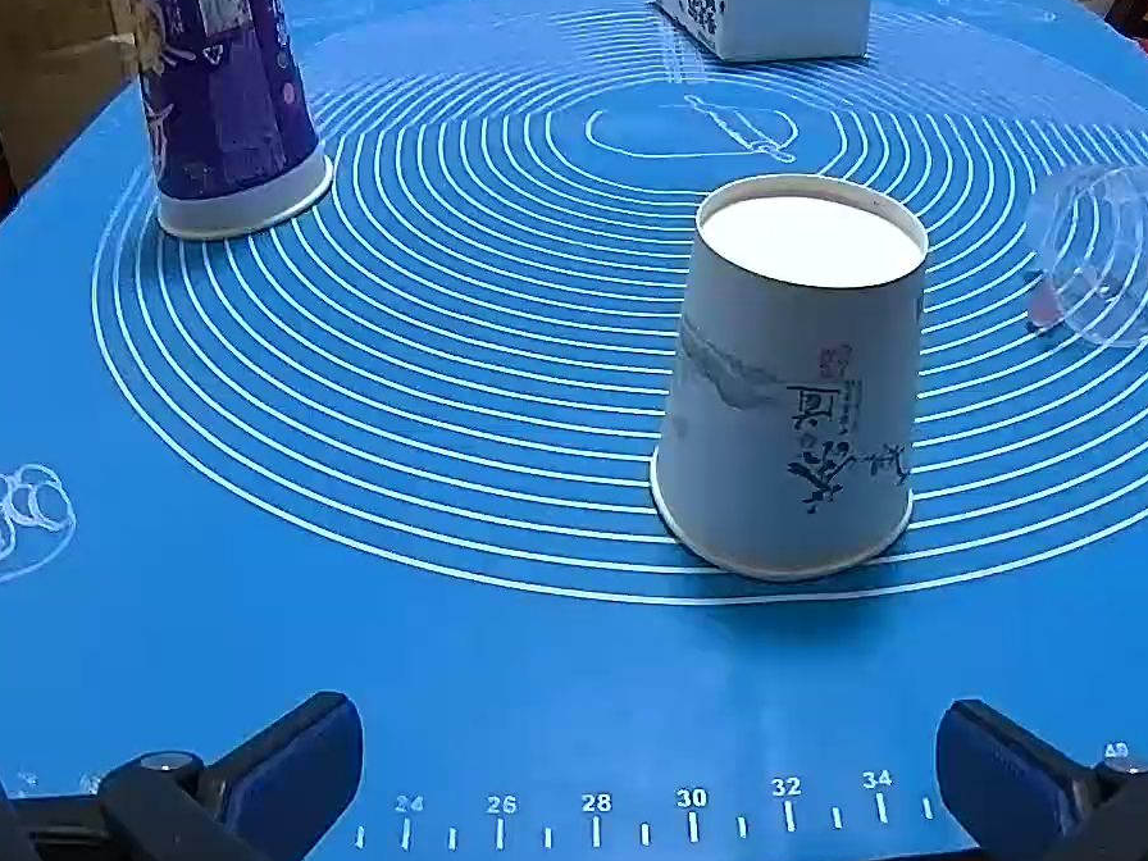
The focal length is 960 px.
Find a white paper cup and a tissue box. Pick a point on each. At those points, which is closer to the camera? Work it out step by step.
White paper cup: pixel (792, 391), depth ≈ 20.1 cm
Tissue box: pixel (756, 9), depth ≈ 46.5 cm
Compare the depths: 20.1 < 46.5
Closer: white paper cup
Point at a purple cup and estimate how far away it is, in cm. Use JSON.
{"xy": [222, 90], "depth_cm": 31.8}
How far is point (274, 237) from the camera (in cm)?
35.4
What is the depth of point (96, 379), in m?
0.290
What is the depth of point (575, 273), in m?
0.331
